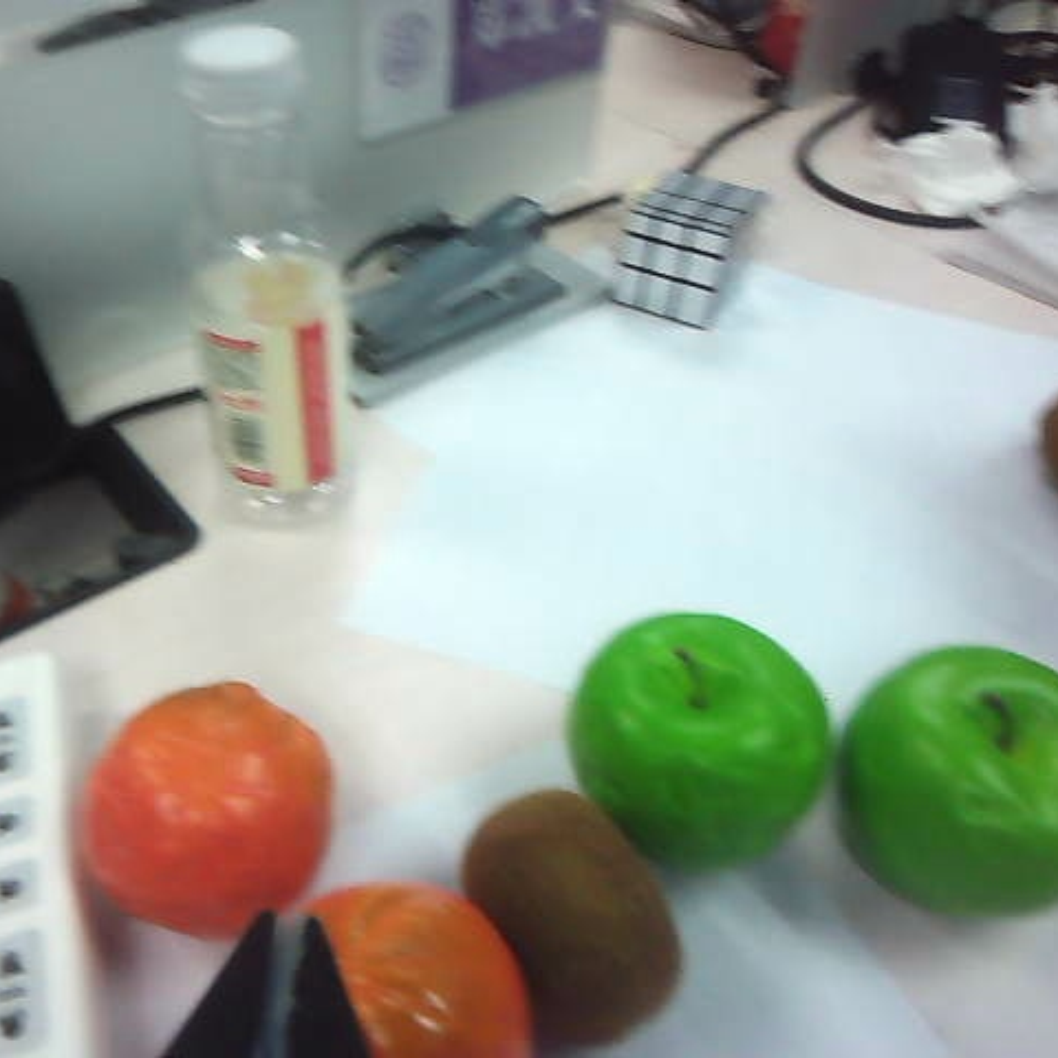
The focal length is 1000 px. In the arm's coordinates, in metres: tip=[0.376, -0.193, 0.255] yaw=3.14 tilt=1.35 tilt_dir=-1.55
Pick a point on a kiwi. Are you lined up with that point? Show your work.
Kiwi: at (554, 871)
Where the gripper would land if lowered vertically: below the picture
Error right in the picture ≈ 0.040 m
Error up in the picture ≈ 0.099 m
Picture right, in the arm's axes = (cos(yaw), sin(yaw)) = (cos(3.14), sin(3.14)) = (-1.000, 0.002)
Picture up, in the arm's axes = (-sin(yaw), cos(yaw)) = (-0.002, -1.000)
Move = error right × picture right + error up × picture up = 0.040 × (-1.000, 0.002) + 0.099 × (-0.002, -1.000) = (-0.040, -0.099) m
Target = tip + move = (0.376, -0.193) + (-0.040, -0.099) = (0.336, -0.292) m
Distance to move = √((-0.040)² + (-0.099)²) = 0.107 m
Lined up (within 0.02 m)? 0.107 ≥ 0.02, so no
